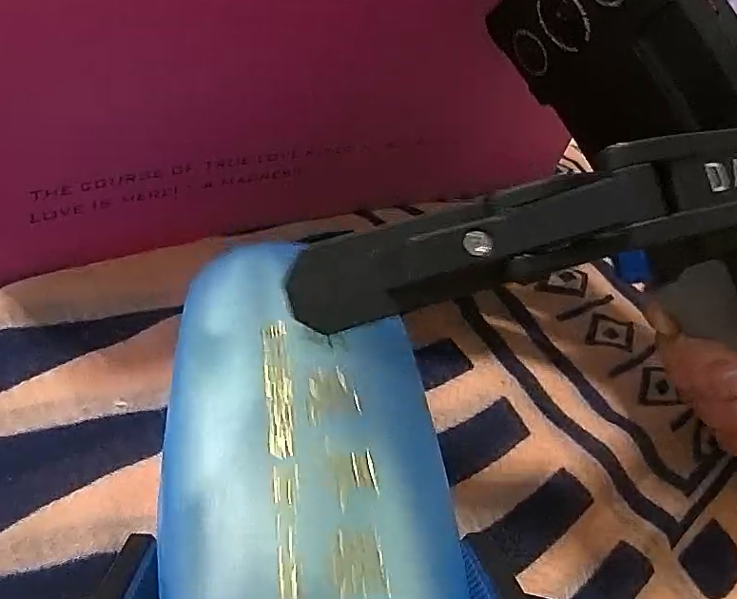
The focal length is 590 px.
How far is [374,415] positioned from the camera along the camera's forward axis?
11.3cm

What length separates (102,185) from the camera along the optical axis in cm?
15.8

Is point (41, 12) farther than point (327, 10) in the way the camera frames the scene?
No

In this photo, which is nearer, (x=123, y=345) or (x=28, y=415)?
(x=28, y=415)

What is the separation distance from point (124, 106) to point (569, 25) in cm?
13.6

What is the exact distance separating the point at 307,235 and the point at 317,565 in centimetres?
14.3

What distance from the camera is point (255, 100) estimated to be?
0.567 feet

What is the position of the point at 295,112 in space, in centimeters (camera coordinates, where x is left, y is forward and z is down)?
(2.3, 18.6, -6.2)

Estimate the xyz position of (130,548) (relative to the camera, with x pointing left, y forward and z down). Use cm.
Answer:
(4.4, 9.5, 4.5)

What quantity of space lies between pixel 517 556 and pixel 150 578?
9.2cm

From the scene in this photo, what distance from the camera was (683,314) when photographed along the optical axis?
15.6 centimetres

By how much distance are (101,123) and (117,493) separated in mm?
99

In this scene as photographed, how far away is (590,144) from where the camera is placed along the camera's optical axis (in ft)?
0.632

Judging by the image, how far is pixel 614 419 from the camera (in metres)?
0.190

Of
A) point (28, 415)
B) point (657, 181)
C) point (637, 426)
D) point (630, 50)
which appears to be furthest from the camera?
point (637, 426)

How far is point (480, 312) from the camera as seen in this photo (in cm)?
21.2

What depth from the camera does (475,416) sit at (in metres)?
0.170

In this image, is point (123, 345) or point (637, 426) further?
point (637, 426)

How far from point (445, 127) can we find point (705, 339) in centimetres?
13.5

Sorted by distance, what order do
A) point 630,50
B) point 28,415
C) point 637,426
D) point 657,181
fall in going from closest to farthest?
point 657,181 → point 28,415 → point 630,50 → point 637,426

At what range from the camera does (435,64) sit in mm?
209

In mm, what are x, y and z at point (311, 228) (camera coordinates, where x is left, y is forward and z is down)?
(21, 220, -27)

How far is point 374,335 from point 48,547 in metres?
0.087
